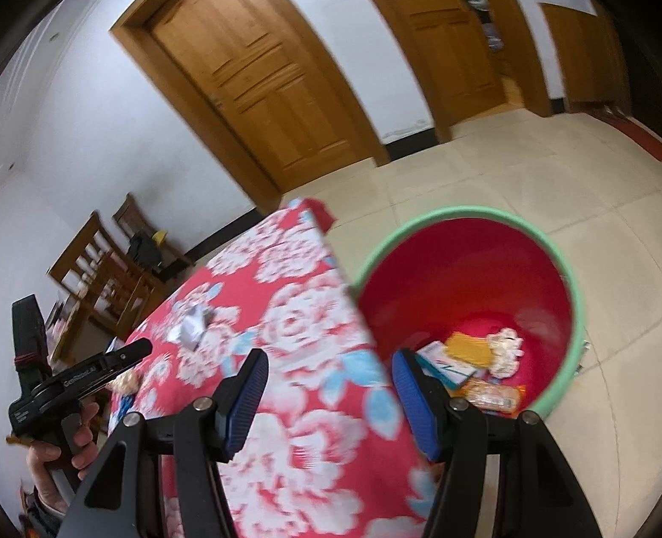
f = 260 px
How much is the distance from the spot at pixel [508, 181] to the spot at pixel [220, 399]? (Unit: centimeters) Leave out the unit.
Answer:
131.2
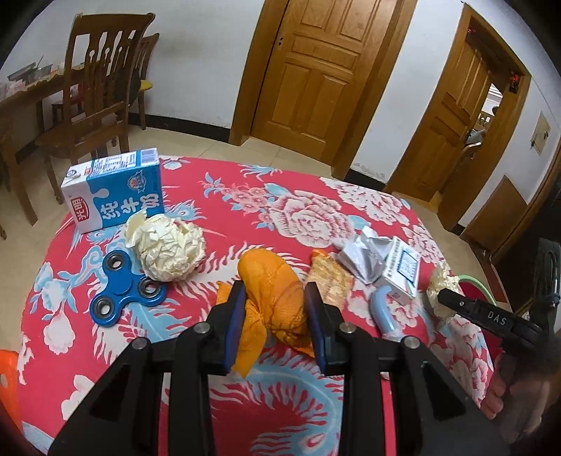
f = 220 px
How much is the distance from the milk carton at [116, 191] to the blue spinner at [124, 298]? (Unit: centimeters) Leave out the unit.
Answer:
10.1
